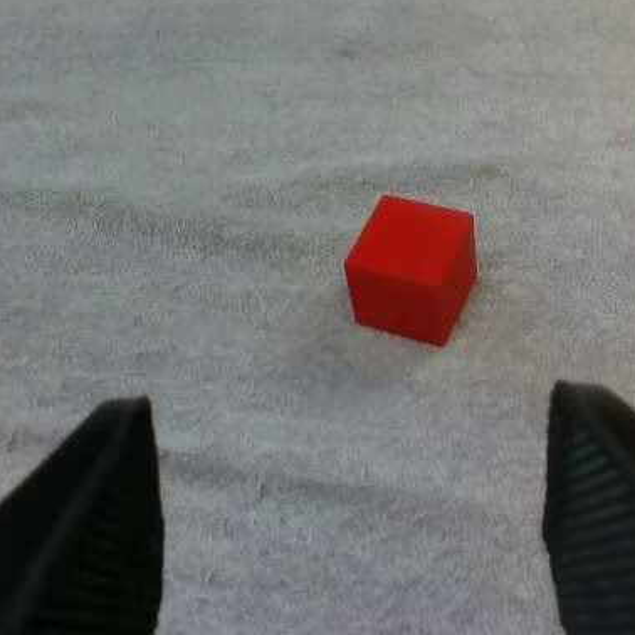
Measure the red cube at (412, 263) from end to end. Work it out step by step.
True size ≈ 5.4 cm
Endpoints: (393, 333), (429, 203)
Size in pixels = √((429 − 393)² + (333 − 203)²) = 135 px
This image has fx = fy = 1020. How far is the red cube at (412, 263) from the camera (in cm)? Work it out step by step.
Distance from the camera = focal length × true size ÷ size in pixels = 1020 × 5.4 ÷ 135 = 40.8 cm
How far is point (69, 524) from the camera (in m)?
0.093
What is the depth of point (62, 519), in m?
0.093
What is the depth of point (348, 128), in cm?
51.2
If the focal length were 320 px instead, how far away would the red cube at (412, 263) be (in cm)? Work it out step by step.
Distance from the camera = focal length × true size ÷ size in pixels = 320 × 5.4 ÷ 135 = 12.8 cm
